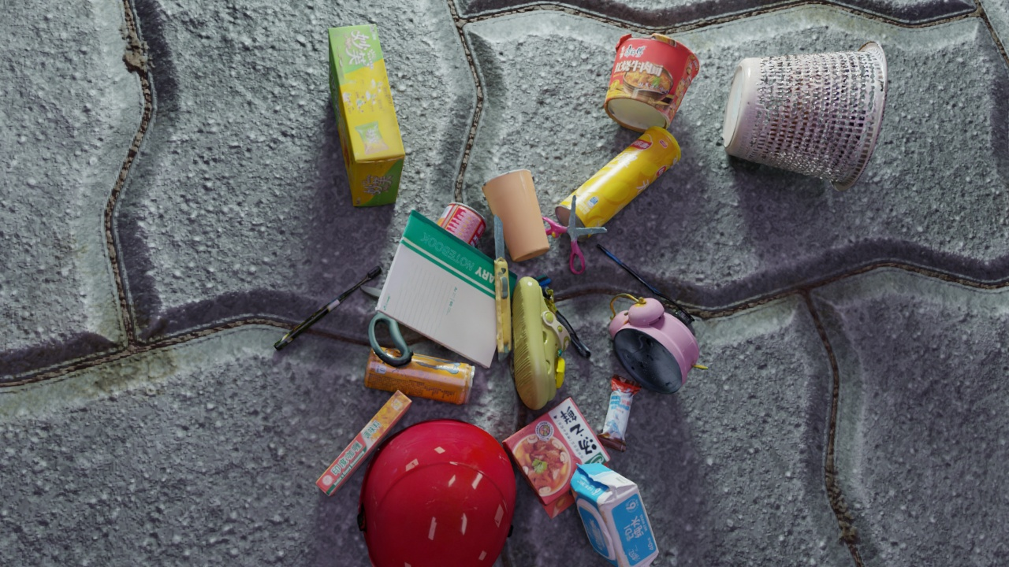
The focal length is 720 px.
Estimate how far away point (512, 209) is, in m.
1.039
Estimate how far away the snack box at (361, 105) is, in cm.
103.5
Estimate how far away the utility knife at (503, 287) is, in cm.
104.9
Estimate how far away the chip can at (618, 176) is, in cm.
111.8
